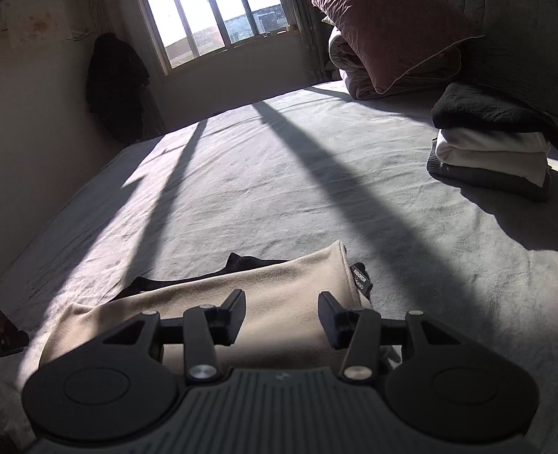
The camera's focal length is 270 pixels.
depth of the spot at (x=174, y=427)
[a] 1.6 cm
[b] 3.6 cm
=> b
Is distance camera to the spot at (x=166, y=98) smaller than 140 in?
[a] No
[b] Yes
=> b
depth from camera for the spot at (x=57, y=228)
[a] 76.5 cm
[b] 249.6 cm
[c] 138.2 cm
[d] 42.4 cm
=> a
